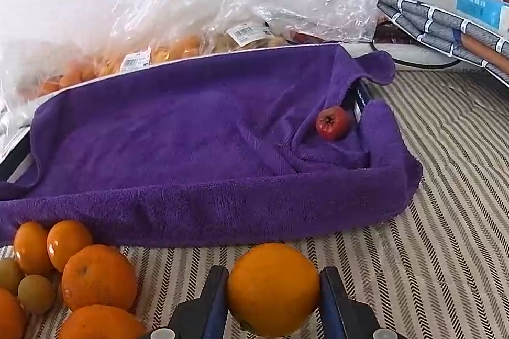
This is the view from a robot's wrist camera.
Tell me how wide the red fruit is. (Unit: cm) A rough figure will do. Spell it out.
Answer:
Two centimetres.
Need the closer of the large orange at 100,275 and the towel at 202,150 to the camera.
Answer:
The large orange.
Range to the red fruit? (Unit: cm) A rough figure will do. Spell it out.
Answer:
Twenty-one centimetres.
